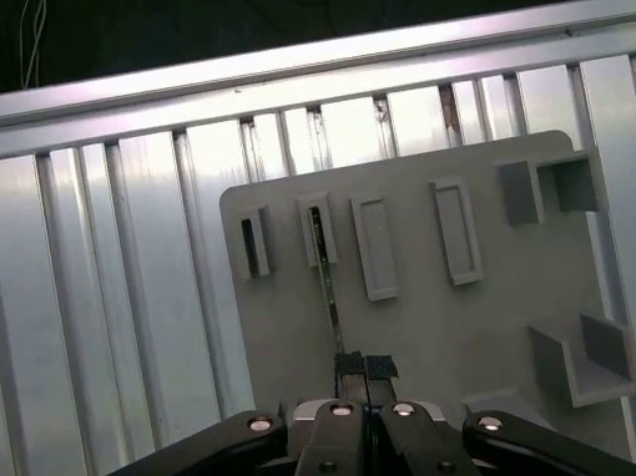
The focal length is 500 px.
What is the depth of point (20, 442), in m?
0.279
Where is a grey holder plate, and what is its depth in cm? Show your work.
Position in the image: (444, 285)
Opposite edges: (247, 353), (598, 291)
Size in the image = sqrt((598 - 247)^2 + (353 - 291)^2) = 356 px
Real size ≈ 20.6 cm
Distance from the camera = focal length * real size / size in the image = 500 * 20.6 / 356 = 28.9 cm
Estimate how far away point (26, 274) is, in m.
0.281
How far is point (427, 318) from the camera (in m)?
0.281
